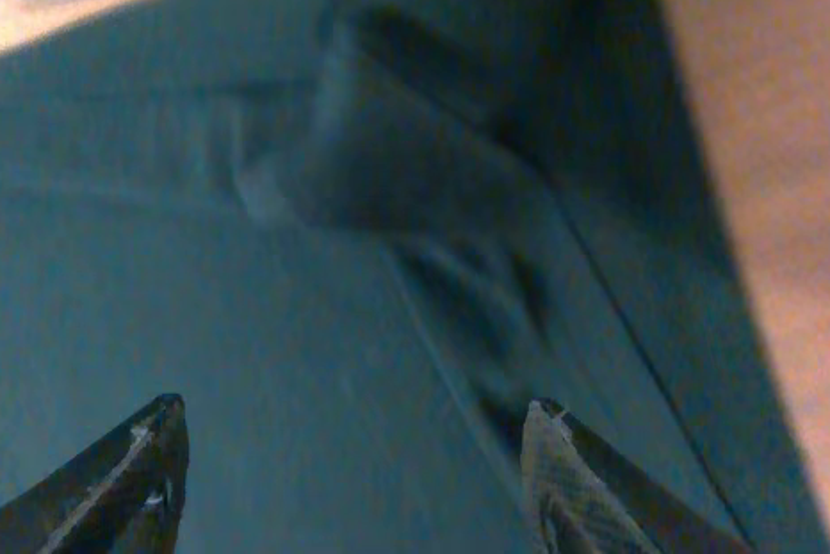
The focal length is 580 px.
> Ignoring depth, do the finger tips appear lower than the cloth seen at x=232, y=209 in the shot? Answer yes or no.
Yes.
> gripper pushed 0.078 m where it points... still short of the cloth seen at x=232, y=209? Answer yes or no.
Yes.
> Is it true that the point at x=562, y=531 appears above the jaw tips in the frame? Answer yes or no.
No.
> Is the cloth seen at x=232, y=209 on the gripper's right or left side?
Left.
